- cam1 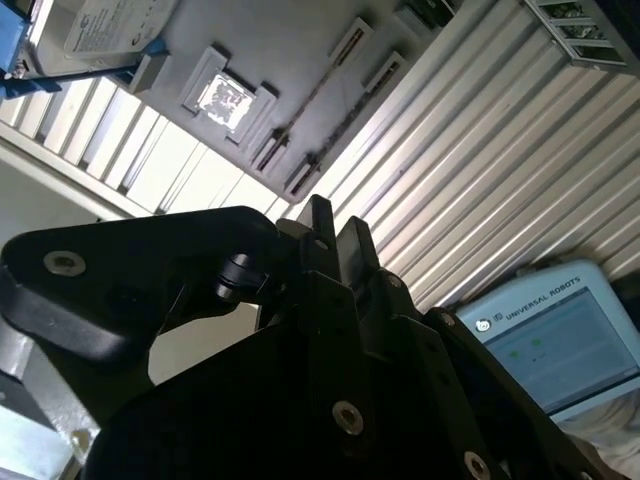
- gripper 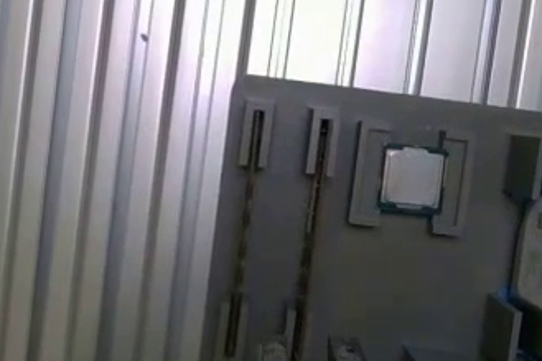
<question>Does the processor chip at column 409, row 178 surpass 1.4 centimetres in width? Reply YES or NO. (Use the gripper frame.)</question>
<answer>YES.</answer>
